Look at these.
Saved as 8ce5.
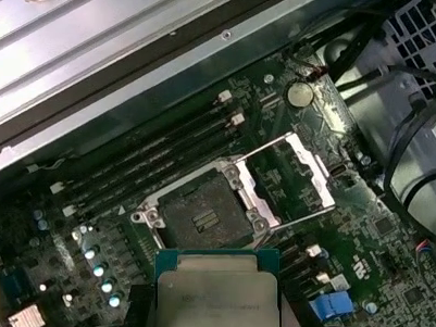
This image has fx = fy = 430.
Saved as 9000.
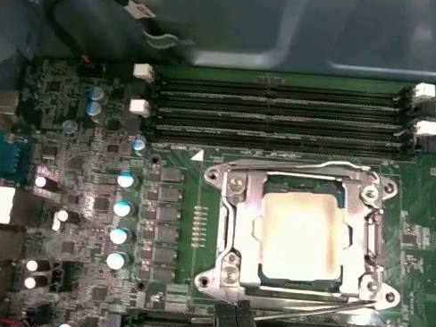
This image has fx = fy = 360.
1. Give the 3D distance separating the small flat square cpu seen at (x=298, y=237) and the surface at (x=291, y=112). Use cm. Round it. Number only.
7
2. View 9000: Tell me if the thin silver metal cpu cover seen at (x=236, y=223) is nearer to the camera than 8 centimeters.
no
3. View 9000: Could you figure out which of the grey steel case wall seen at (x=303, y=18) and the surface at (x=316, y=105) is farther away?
surface at (x=316, y=105)
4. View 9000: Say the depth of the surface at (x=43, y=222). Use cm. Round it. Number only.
18
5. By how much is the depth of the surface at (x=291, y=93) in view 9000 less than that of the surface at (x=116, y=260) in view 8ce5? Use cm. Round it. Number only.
14
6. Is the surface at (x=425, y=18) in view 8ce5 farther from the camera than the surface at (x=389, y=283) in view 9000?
yes
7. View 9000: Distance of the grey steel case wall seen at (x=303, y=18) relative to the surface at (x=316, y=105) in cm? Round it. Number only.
5
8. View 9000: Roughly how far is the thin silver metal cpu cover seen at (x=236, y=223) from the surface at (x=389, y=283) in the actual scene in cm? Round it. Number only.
8
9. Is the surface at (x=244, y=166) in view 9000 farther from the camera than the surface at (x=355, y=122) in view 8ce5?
no
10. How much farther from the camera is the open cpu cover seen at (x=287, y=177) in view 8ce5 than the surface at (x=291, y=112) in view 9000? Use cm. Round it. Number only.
15
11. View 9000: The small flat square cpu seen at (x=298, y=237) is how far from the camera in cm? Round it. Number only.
17
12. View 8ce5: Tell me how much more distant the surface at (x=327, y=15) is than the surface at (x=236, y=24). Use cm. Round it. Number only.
13
